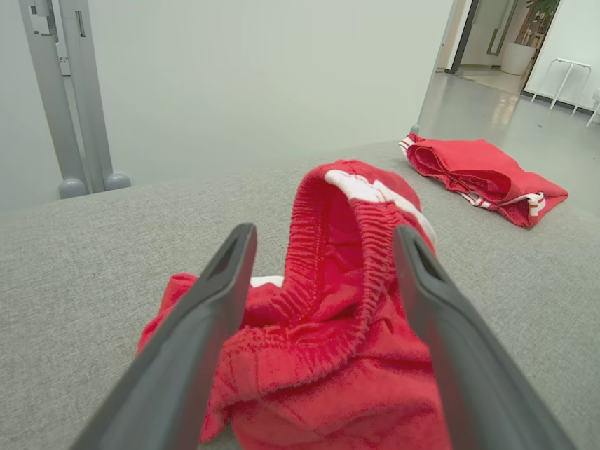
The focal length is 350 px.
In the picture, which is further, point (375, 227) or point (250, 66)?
point (250, 66)

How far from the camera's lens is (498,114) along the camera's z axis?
2683 mm

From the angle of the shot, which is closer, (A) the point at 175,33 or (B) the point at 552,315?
(B) the point at 552,315

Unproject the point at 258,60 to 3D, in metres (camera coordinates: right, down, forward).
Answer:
(-0.082, -0.335, 0.687)

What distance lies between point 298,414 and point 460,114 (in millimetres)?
2899

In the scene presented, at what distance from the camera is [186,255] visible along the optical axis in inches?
10.52

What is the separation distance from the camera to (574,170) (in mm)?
1865

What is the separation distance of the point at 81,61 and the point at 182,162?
242 millimetres

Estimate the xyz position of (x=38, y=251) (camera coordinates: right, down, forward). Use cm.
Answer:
(-19.5, 2.0, 25.7)

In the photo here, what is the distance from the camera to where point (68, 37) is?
1.616 ft

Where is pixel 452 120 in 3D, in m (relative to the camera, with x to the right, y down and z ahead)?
(1.114, -0.762, 2.420)

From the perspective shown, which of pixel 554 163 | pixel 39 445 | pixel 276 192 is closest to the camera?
pixel 39 445

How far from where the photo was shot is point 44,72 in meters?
0.50

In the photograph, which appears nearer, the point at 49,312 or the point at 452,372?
the point at 452,372

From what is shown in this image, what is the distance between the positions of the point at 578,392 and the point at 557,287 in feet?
0.38

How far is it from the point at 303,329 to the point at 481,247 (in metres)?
0.28

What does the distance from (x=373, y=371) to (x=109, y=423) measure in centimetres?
8.7

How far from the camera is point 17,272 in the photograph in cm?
23.6

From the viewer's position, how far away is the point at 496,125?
8.026 feet

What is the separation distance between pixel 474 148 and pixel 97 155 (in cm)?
63.4

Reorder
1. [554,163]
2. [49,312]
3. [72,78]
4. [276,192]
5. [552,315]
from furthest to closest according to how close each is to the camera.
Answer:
[554,163] → [72,78] → [276,192] → [552,315] → [49,312]

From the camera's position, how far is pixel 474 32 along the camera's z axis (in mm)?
3865

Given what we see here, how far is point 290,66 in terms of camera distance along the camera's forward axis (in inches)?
29.06
